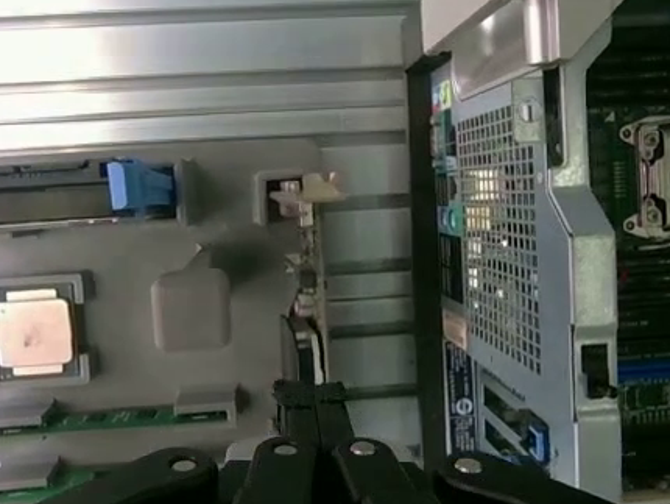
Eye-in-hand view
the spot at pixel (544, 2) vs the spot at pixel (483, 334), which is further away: The spot at pixel (483, 334).
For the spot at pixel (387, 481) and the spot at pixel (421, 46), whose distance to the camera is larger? The spot at pixel (421, 46).
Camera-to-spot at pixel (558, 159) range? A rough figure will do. 24 centimetres.
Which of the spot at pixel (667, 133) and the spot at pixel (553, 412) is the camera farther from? The spot at pixel (667, 133).
